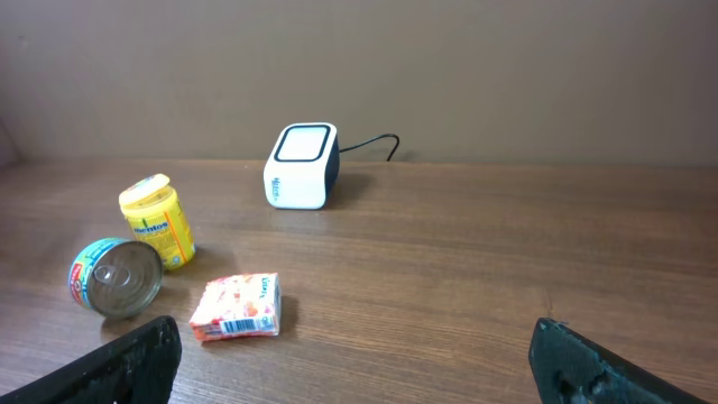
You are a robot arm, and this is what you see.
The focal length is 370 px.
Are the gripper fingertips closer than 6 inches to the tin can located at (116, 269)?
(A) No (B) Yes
A
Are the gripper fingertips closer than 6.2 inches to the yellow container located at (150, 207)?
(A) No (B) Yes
A
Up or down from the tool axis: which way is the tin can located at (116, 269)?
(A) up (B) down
B
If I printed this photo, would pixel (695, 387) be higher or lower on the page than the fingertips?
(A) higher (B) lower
B
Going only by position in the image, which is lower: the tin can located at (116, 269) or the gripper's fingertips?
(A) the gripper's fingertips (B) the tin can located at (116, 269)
A
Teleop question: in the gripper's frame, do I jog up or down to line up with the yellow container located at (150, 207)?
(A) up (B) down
B
